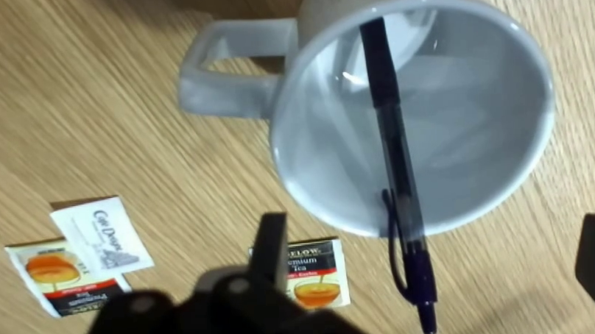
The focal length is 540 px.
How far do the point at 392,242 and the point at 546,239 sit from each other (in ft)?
0.557

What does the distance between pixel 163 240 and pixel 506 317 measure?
0.234 meters

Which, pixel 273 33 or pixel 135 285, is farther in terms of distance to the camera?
pixel 135 285

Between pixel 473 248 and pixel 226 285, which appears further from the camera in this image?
pixel 473 248

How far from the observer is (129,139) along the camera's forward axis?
0.899ft

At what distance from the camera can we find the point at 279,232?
0.464 ft

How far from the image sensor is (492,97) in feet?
0.629

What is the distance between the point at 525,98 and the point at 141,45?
0.536 ft

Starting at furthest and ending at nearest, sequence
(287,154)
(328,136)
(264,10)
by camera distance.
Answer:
(264,10), (328,136), (287,154)

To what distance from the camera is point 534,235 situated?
0.316m

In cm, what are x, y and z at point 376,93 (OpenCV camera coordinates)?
(3.0, -2.8, 20.4)

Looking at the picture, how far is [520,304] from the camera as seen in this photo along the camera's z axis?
13.97 inches

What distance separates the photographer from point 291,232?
1.030ft

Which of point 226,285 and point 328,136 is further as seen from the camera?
point 328,136

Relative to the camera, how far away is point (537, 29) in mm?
239

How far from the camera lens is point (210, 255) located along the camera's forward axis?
0.323m

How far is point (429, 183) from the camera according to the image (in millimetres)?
212

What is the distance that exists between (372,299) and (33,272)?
207 mm

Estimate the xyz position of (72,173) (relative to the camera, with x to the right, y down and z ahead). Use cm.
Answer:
(-11.6, 0.3, 28.7)

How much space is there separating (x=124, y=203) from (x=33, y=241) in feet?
0.209

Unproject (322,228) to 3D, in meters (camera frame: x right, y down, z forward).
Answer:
(0.015, 0.036, 0.312)

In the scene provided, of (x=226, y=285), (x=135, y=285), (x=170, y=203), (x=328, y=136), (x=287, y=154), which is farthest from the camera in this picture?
(x=135, y=285)

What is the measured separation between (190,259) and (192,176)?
62 mm
